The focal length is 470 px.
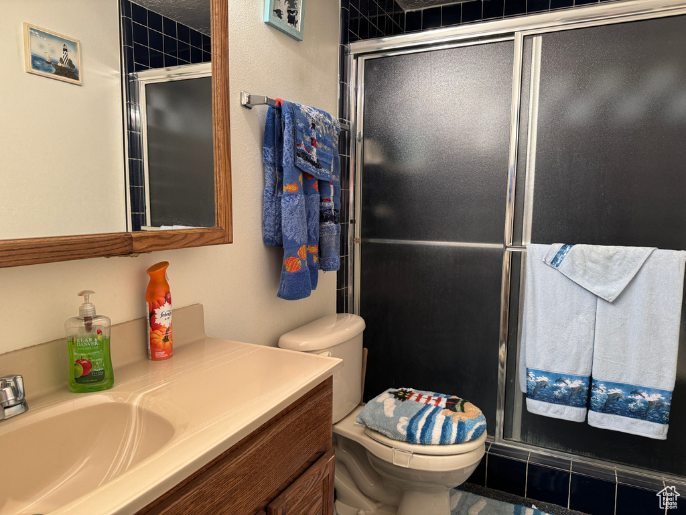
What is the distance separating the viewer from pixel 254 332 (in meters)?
1.53

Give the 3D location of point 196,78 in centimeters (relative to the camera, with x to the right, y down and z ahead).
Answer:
(-35, -43, 114)

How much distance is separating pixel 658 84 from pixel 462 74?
0.66m

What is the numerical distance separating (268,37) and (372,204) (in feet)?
2.63

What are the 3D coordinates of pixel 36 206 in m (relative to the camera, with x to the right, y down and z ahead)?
(-0.52, -0.09, 0.79)

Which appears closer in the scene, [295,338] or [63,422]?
[63,422]

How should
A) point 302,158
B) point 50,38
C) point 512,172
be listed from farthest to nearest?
point 512,172, point 302,158, point 50,38

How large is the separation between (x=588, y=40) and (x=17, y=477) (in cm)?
198

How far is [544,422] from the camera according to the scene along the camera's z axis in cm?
184

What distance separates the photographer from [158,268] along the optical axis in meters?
1.07

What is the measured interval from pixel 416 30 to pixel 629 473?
2193 mm

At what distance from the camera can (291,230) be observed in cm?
146

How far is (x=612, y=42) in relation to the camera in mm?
1622

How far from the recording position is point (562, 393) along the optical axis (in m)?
1.72

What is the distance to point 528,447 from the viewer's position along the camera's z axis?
187cm

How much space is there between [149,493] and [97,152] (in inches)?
24.6

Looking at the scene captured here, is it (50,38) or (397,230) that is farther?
(397,230)

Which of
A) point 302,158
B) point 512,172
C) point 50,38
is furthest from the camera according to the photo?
point 512,172

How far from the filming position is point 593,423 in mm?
1687

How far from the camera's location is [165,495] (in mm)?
642

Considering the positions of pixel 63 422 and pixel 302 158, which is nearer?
pixel 63 422

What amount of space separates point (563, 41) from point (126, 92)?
1.49 meters

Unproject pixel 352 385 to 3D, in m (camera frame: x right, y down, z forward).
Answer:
(0.04, 0.48, 1.76)
